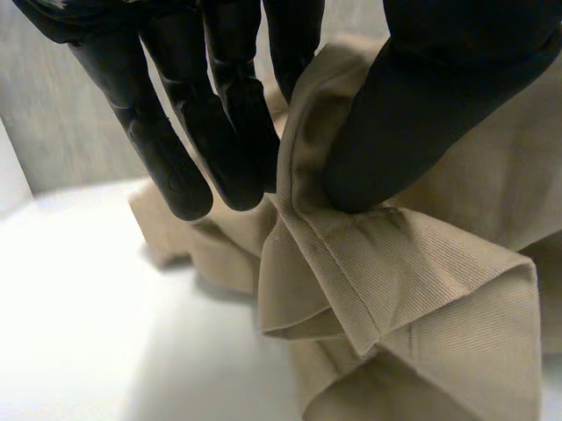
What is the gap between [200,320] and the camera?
0.949 feet

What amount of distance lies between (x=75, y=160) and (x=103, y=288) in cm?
43.3

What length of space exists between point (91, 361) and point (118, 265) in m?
0.140

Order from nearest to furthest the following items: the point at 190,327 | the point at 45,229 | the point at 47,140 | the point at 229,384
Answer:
the point at 229,384 → the point at 190,327 → the point at 45,229 → the point at 47,140

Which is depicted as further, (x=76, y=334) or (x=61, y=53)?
(x=61, y=53)

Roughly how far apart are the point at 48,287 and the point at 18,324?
55 millimetres

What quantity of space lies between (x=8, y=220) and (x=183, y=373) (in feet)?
1.635

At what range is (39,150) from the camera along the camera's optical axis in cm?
65.3

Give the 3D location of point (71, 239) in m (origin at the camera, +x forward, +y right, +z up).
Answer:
(0.459, -0.282, -0.036)

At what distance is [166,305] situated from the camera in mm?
311

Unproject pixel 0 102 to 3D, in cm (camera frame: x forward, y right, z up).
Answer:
(61.4, -50.5, 20.0)

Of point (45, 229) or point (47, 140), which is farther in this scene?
point (47, 140)

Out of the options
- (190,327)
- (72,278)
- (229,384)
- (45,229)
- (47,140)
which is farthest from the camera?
(47,140)

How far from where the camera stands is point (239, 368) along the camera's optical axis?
0.795ft

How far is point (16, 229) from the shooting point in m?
0.519

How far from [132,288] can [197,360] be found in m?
0.126

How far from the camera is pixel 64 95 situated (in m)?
0.624

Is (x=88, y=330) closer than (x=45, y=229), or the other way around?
(x=88, y=330)

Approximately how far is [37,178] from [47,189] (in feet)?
0.087

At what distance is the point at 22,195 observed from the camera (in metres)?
0.629

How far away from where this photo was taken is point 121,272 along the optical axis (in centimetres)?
36.9

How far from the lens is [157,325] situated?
0.288 metres

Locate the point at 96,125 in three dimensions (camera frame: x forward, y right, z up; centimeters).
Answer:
(65.1, -35.3, 16.7)
